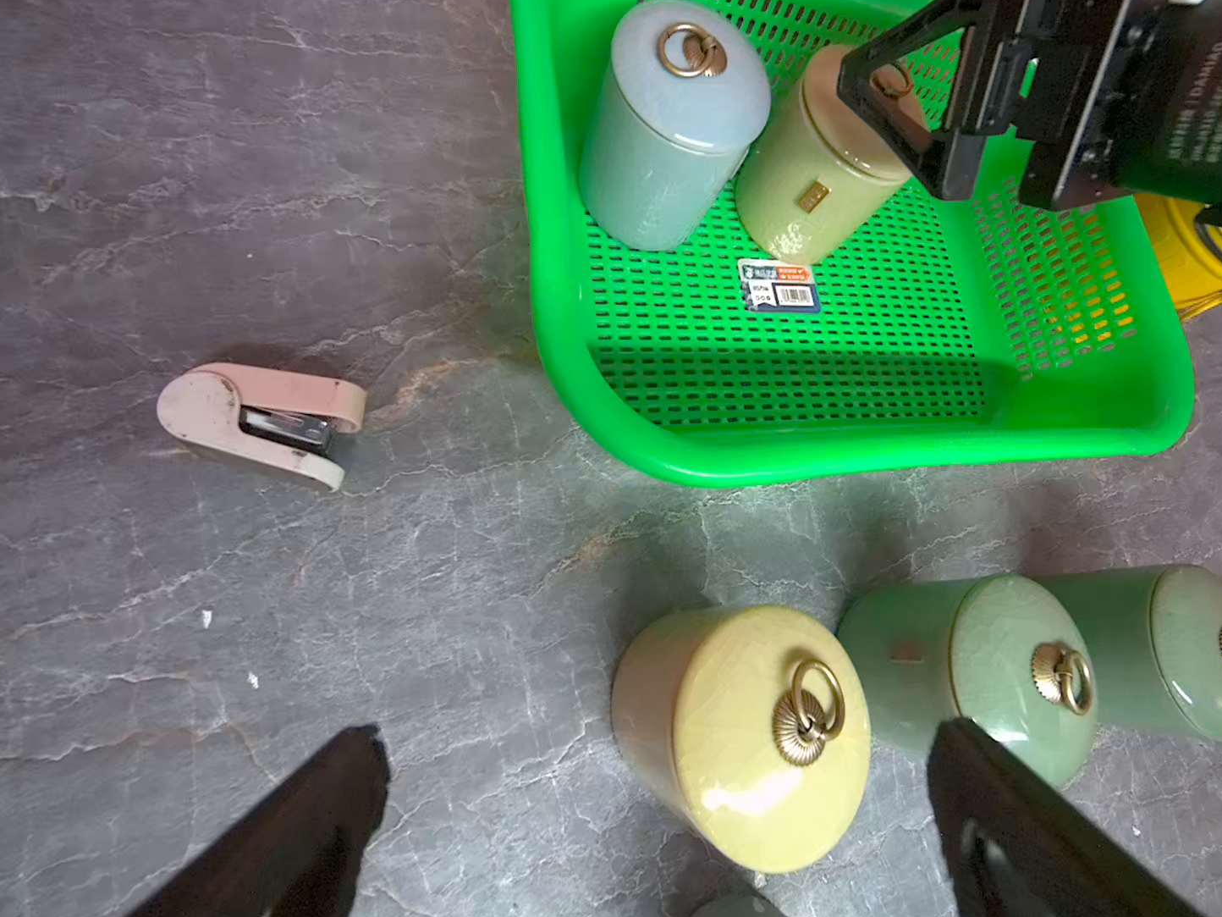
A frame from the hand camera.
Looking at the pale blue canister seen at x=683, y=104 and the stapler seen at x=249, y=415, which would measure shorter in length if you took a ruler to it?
The stapler.
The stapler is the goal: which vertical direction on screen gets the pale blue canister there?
Down.
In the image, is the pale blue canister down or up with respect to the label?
Up.
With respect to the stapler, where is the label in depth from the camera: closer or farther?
Farther.
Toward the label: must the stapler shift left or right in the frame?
Right.
